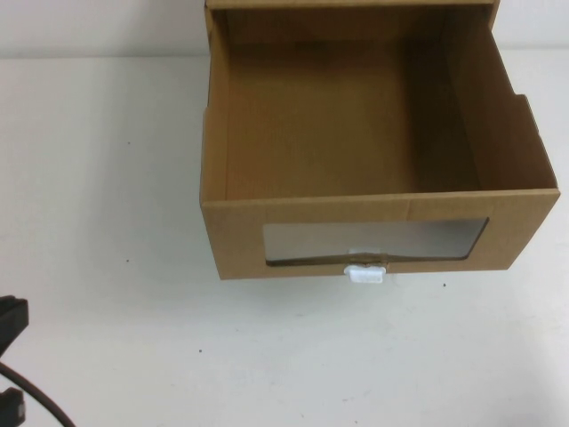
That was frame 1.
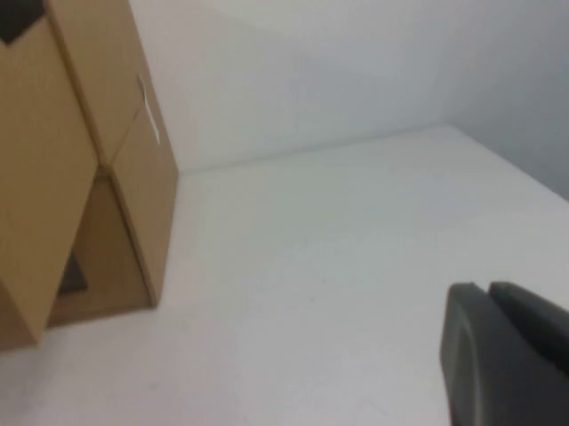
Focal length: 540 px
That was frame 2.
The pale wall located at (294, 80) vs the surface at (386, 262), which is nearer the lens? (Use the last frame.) The surface at (386, 262)
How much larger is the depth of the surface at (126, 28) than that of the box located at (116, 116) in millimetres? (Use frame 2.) 93 millimeters
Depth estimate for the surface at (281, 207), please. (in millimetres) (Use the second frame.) 532 millimeters
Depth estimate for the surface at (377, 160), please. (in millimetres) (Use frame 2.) 597 millimeters
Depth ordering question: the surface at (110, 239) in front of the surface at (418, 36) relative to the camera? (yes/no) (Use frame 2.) Yes
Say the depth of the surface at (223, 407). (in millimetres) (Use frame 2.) 313 millimeters
